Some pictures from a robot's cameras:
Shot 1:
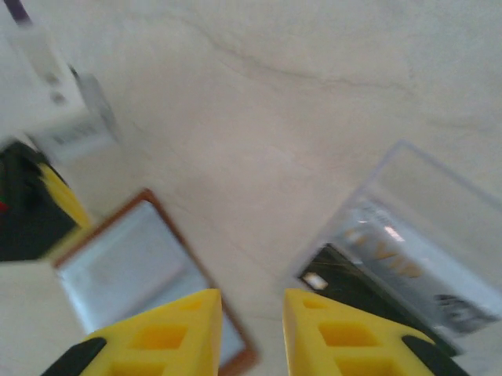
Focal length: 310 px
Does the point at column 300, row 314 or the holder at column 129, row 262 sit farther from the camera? holder at column 129, row 262
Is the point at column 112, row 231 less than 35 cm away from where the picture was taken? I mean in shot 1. Yes.
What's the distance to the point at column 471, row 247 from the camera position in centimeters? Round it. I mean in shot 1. 21
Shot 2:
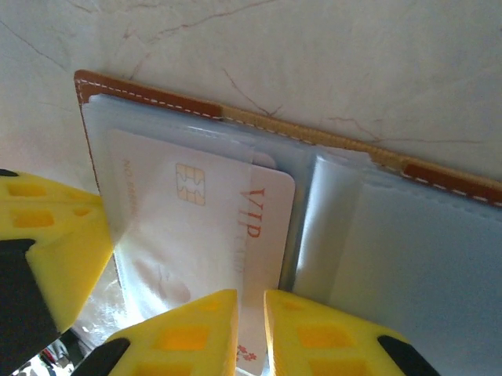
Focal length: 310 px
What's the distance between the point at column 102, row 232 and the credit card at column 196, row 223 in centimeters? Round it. 4
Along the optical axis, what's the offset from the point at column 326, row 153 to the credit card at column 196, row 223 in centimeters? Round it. 2
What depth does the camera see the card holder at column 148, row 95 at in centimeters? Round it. 9
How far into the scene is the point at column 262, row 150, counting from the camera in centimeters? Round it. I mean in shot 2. 7
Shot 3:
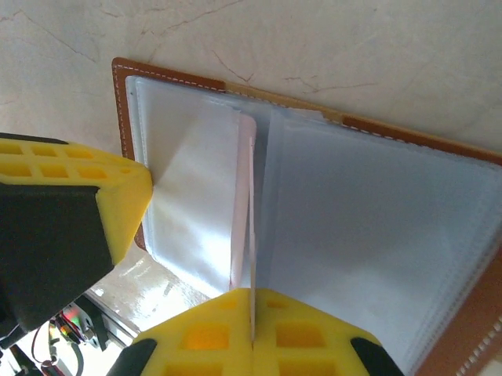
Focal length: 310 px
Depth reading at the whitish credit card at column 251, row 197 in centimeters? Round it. 11
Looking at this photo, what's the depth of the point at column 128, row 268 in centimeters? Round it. 22
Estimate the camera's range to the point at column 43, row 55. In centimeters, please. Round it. 16
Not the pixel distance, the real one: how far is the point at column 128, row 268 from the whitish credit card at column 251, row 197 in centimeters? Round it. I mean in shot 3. 15
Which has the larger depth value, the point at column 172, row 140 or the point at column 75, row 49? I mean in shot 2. point at column 75, row 49
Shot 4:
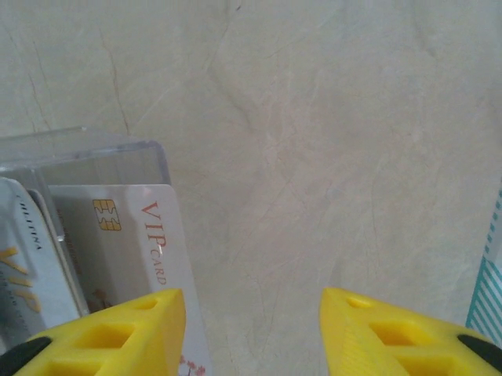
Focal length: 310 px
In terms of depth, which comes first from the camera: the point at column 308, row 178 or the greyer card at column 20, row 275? greyer card at column 20, row 275
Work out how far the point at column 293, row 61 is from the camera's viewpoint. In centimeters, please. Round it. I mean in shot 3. 9
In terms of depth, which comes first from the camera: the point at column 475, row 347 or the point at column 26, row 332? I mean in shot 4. point at column 475, row 347
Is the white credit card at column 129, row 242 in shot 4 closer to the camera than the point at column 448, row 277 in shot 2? No.
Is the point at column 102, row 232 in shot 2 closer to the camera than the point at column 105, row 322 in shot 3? Yes.
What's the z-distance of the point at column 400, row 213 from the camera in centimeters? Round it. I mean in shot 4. 24
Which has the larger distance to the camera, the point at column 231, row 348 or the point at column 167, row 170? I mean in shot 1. point at column 167, row 170
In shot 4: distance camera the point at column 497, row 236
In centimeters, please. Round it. 30
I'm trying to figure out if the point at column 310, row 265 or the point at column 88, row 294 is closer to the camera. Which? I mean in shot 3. point at column 310, row 265
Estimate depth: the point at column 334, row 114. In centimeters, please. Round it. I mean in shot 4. 19
